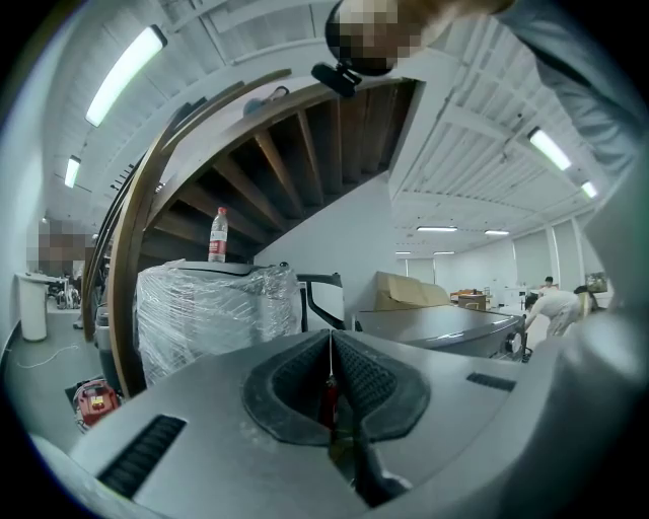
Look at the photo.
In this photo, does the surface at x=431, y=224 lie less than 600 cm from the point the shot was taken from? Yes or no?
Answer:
yes
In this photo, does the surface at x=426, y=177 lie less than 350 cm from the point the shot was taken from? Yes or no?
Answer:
yes
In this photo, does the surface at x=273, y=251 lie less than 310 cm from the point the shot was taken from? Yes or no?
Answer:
yes
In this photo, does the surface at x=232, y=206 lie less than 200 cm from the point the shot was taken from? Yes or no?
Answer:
yes
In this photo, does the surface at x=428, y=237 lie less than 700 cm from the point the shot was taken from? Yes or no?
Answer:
yes
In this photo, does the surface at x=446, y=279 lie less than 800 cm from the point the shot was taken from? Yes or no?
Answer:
yes
